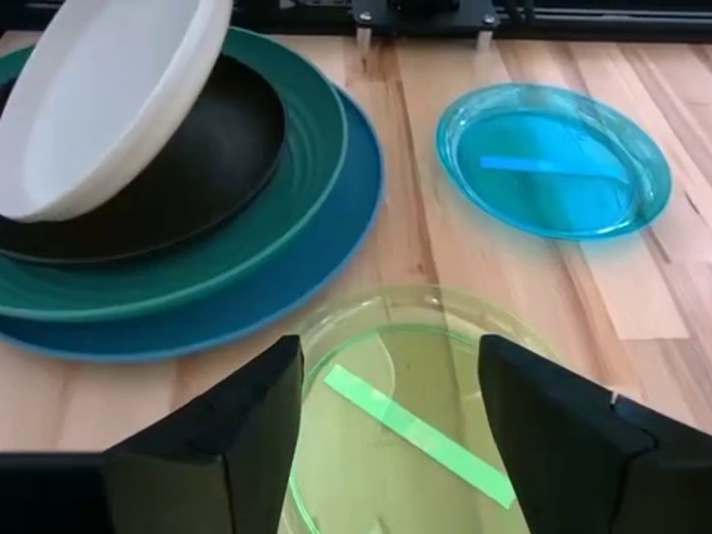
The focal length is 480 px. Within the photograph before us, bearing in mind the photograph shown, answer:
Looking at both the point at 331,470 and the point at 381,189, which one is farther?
the point at 381,189

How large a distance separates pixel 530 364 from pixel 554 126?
32.5 cm

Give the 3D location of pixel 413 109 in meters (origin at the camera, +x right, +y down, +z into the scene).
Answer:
(0.044, -0.122, 0.371)

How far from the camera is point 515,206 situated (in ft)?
1.020

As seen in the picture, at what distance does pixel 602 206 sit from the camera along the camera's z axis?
0.316 m

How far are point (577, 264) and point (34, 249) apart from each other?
29.4 cm

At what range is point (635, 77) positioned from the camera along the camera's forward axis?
0.415m

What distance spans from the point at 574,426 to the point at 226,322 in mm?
184

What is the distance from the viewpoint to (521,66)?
1.361ft

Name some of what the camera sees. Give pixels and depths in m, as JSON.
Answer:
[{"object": "lime-green plate", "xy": [399, 401], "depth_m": 0.229}]

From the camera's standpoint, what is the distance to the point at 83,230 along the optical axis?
0.814 feet

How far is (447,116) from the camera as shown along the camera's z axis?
353 mm

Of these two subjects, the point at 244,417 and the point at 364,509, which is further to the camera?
the point at 364,509

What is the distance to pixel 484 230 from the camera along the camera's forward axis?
299 mm

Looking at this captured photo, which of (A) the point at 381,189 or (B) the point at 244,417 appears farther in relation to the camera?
(A) the point at 381,189

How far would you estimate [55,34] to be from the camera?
281 millimetres

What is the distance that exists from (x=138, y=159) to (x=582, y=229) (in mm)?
256

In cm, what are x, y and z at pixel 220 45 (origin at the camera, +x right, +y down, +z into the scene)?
(-5.8, -9.5, 20.5)
